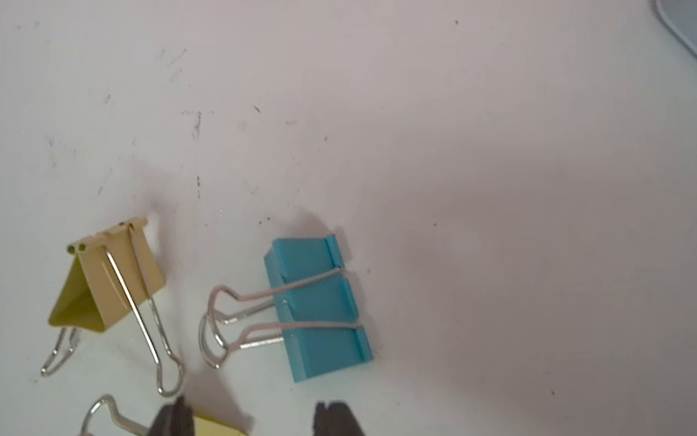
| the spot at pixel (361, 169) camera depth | 22.3 cm |
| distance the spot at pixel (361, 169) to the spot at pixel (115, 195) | 12.6 cm |
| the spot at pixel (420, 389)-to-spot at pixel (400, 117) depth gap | 3.3 cm |
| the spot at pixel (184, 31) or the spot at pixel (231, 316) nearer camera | the spot at pixel (231, 316) |
